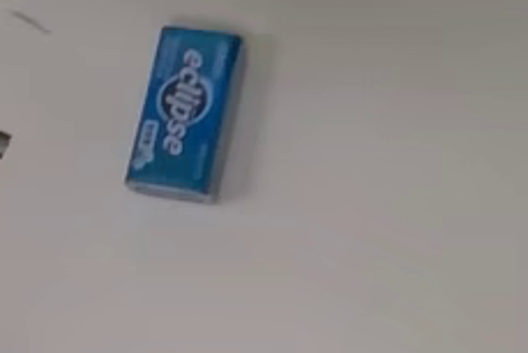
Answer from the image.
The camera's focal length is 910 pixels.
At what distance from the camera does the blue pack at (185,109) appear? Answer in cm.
40.9 cm.

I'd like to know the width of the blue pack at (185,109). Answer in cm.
3.7 cm.

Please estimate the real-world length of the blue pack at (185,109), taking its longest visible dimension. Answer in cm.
7.8 cm.

